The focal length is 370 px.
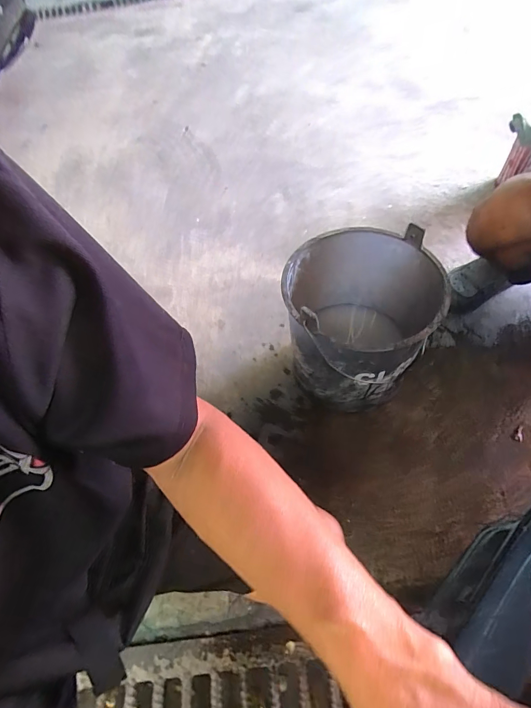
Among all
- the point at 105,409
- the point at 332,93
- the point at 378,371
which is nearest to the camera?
the point at 105,409

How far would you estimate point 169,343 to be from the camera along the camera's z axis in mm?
289

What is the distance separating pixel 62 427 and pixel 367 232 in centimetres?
68.5

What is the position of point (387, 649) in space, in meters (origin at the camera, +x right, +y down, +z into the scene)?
(0.064, 0.155, 0.195)

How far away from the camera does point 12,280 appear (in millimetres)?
185

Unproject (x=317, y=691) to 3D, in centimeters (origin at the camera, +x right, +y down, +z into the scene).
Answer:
(9.6, 61.8, 68.0)

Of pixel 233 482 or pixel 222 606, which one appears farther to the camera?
pixel 222 606

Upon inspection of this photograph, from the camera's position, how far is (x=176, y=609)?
68.5 centimetres

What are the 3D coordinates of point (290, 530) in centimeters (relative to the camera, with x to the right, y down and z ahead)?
(1.7, 11.4, 24.0)

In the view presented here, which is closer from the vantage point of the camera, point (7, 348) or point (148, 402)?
point (7, 348)

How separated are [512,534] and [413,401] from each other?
346 mm

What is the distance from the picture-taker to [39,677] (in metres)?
0.36

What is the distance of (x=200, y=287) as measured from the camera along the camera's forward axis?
1141 mm

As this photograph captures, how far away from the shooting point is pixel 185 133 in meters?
1.92

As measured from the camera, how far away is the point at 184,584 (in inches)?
19.48

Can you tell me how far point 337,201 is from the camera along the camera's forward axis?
1294mm

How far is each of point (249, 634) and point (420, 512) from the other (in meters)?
0.39

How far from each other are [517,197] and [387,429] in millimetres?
499

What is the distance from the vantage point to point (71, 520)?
0.31m

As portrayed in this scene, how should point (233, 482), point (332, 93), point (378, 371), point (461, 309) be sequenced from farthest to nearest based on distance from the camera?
point (332, 93)
point (461, 309)
point (378, 371)
point (233, 482)

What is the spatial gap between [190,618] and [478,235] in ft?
3.04

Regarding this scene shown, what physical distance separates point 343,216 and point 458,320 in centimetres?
55.5

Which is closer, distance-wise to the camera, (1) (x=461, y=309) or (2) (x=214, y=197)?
(1) (x=461, y=309)
